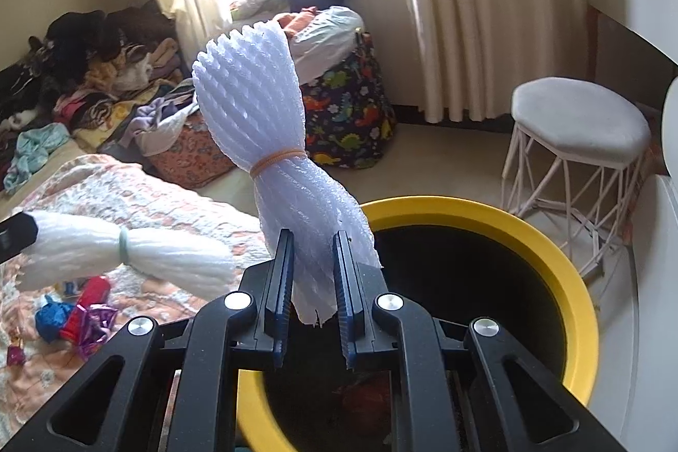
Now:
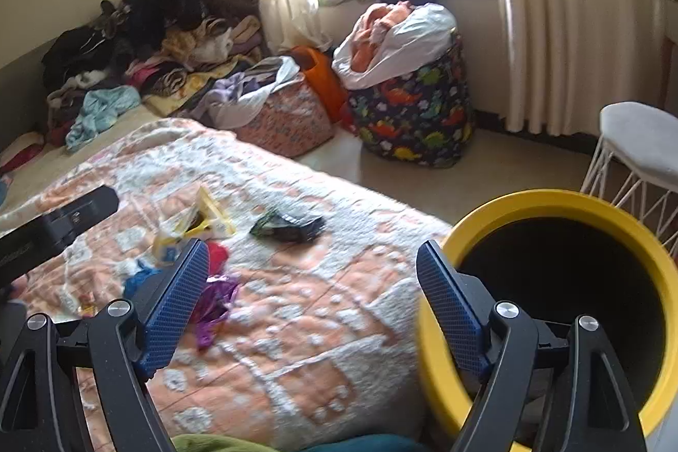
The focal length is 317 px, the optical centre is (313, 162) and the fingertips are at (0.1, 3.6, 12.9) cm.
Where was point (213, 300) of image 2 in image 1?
[89, 326]
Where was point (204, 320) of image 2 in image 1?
[85, 344]
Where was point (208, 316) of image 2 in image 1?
[88, 340]
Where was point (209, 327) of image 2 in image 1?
[89, 349]
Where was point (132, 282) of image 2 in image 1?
[40, 314]
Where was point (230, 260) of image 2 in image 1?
[113, 289]
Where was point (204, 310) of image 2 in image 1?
[83, 335]
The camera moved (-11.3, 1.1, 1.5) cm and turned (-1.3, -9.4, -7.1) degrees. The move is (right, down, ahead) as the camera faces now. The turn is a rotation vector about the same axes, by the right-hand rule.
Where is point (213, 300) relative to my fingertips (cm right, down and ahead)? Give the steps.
Match in image 1: (89, 326)
Lens distortion: too large to triangulate
Depth ~ 25.5 cm
Right of the camera ~ -9.0 cm
Down from the camera ~ 12.4 cm
Offset = (right, down, depth) - fingertips = (-9.0, 12.4, 25.5) - (0.1, 3.6, 12.9) = (-9.1, 8.8, 12.6) cm
Between the fingers? no
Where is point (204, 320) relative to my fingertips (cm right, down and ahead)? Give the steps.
Match in image 1: (85, 344)
Lens distortion: too large to triangulate
Depth ~ 24.0 cm
Right of the camera ~ -9.5 cm
Down from the camera ~ 13.8 cm
Offset = (right, down, depth) - fingertips = (-9.5, 13.8, 24.0) - (0.1, 3.6, 12.9) = (-9.6, 10.2, 11.1) cm
Between the fingers? no
